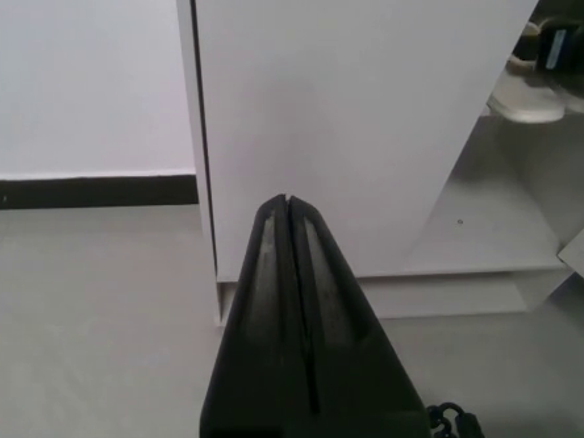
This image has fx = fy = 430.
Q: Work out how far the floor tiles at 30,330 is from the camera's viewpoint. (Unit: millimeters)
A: The floor tiles at 30,330 sits about 592 millimeters away.
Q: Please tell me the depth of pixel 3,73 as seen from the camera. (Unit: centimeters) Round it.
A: Close to 55 centimeters.
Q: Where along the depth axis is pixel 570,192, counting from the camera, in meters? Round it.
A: I'd estimate 0.59 meters.
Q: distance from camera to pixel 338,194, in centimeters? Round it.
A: 44 centimeters from the camera.
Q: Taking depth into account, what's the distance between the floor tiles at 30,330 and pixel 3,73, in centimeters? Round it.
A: They're about 37 centimeters apart.
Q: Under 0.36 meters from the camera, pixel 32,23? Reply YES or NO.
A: NO
